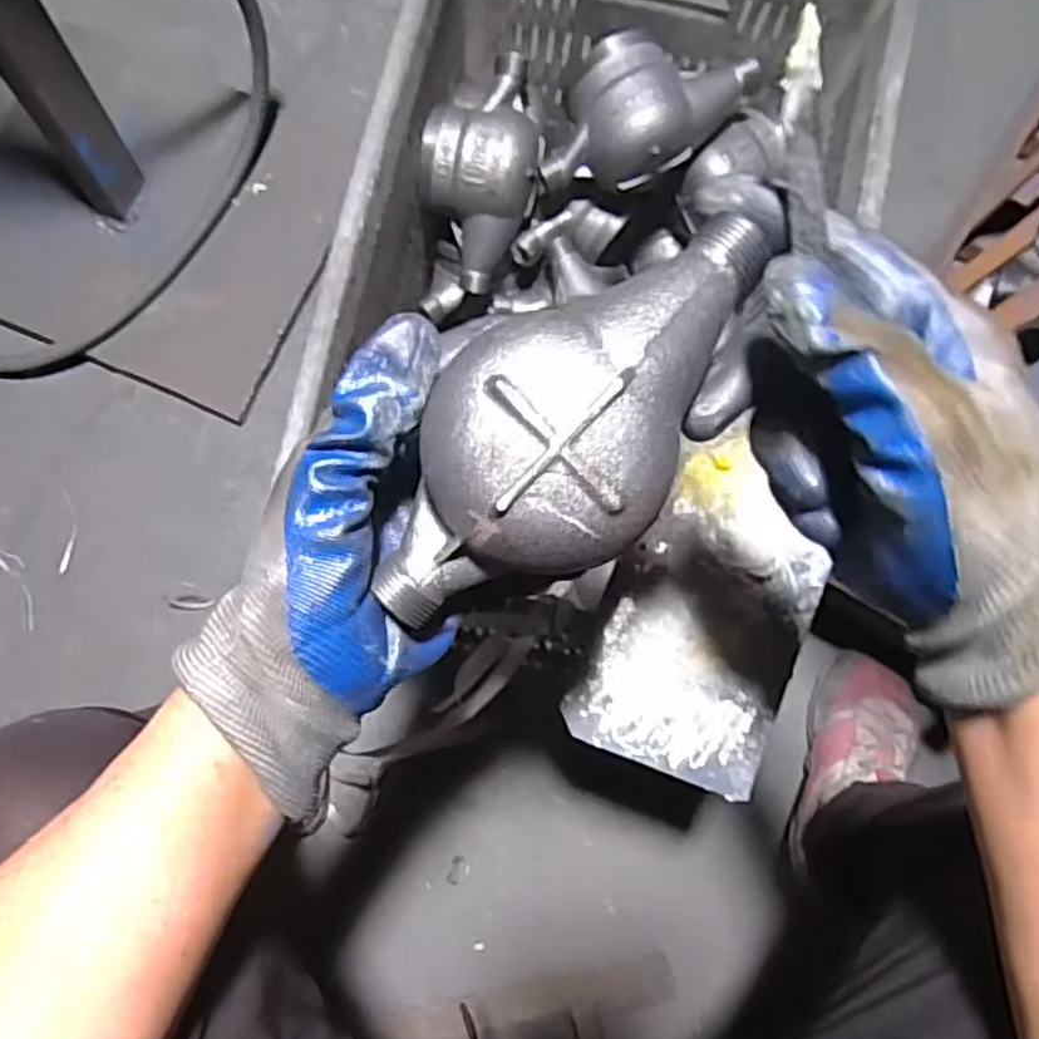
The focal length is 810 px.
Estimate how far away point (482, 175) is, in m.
0.585
